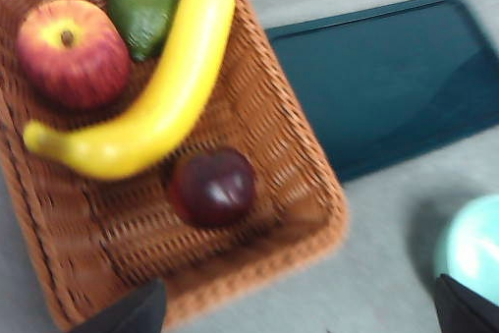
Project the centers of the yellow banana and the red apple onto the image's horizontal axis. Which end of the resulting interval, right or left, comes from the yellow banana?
Right.
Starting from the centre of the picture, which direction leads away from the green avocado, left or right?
Right.
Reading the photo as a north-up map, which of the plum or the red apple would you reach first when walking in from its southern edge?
The plum.
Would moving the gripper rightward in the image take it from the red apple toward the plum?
Yes.
